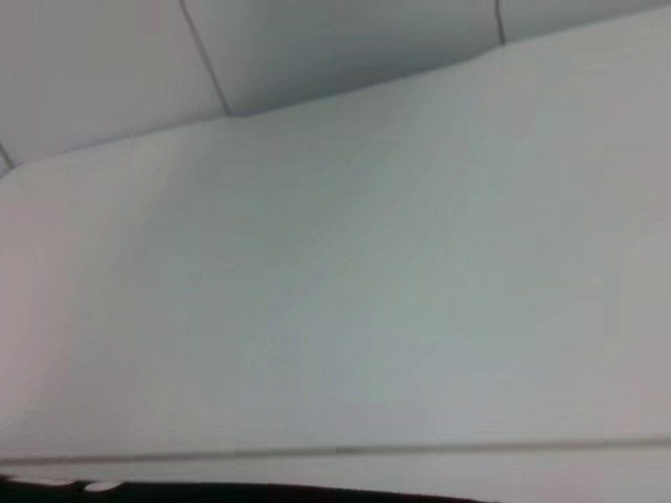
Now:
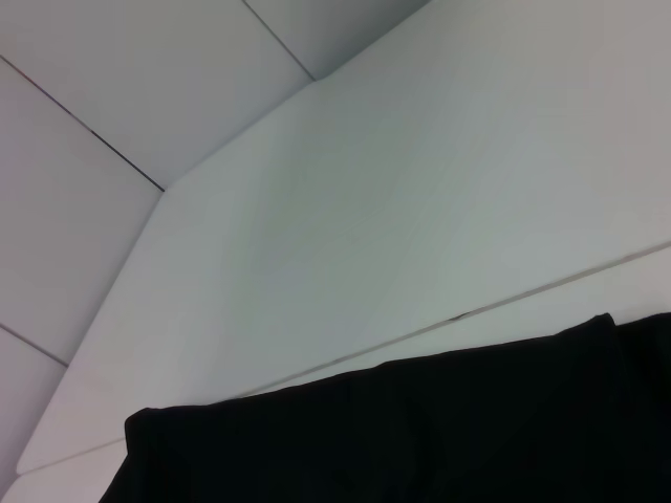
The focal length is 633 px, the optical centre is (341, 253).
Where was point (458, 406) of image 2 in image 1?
out of view
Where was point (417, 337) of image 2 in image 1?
[289, 453]
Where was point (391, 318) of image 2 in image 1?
[261, 416]
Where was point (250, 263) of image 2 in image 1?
[96, 288]
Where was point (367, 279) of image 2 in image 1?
[241, 357]
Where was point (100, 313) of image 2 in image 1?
out of view
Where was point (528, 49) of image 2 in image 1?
[472, 168]
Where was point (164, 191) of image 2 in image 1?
[14, 167]
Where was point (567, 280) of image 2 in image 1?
[484, 440]
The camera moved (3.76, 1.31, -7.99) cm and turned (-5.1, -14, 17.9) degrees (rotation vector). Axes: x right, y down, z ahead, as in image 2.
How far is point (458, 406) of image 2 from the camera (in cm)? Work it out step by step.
Match in image 1: out of view, so can't triangulate
Depth ~ 37.8 cm
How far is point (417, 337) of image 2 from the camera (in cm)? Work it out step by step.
Match in image 1: (289, 453)
Lens distortion: small
Without the rotation = (289, 453) rotated by (5.1, 14, -17.9) degrees = (497, 379)
Parallax in x = 497 - 417 = 80 px
Pixels from centre = 497 - 341 = 156 px
Depth = (focal length * move right - pixels from centre * move ahead) / parallax = (633 * 3.76 - 156 * (-7.99)) / 80 = (2380.08 - (-1246.44)) / 80 = 3626.52 / 80 = 45.3 cm
